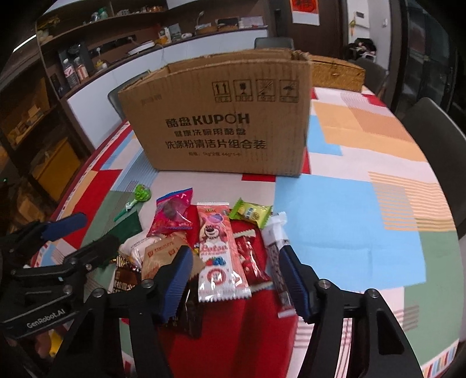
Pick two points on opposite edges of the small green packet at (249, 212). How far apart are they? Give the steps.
Actual size ≈ 4.3 cm
Edges: (233, 207), (268, 218)
Size in pixels = sqrt((268 - 233)^2 + (218 - 207)^2) = 37 px
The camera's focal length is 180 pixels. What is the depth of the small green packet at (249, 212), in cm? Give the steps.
Distance from the camera = focal length * actual size / size in pixels = 180 * 4.3 / 37 = 20.9 cm
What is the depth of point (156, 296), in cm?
6.7
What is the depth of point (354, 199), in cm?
19.8
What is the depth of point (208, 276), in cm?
12.8
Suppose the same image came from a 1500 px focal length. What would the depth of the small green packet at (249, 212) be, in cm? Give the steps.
Distance from the camera = focal length * actual size / size in pixels = 1500 * 4.3 / 37 = 174.3 cm
